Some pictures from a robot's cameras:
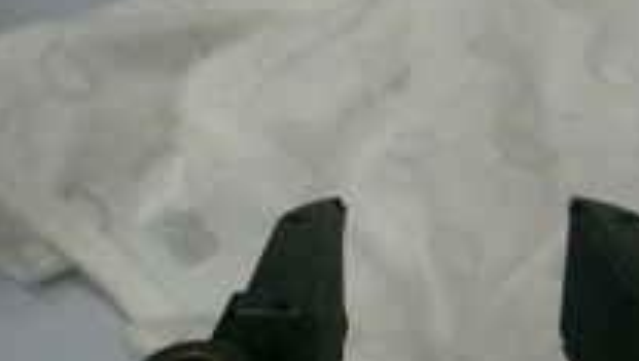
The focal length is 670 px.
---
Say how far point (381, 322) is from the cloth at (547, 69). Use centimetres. 10.5 centimeters
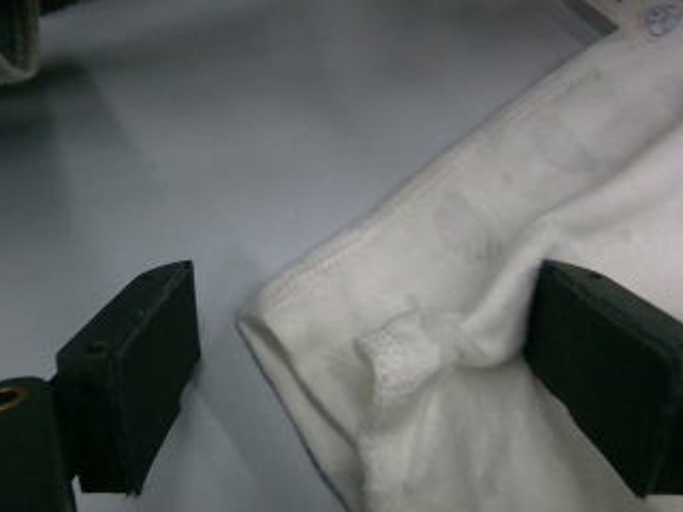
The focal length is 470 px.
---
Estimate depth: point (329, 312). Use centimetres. 10.9 centimeters
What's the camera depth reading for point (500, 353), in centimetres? 8.7 centimeters
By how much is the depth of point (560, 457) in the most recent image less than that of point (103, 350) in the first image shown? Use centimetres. 9.4 centimeters
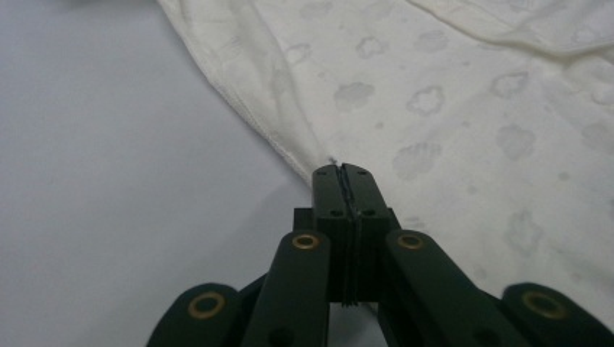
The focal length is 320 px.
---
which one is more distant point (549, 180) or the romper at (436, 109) the romper at (436, 109)
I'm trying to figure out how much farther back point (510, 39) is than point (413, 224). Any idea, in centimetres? 6.4 centimeters
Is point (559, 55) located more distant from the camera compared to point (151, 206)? yes
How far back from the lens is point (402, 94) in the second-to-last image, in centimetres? 13.9 centimeters
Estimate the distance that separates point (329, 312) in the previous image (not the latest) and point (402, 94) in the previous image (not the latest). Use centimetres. 7.2 centimeters
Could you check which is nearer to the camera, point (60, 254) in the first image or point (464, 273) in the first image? point (464, 273) in the first image
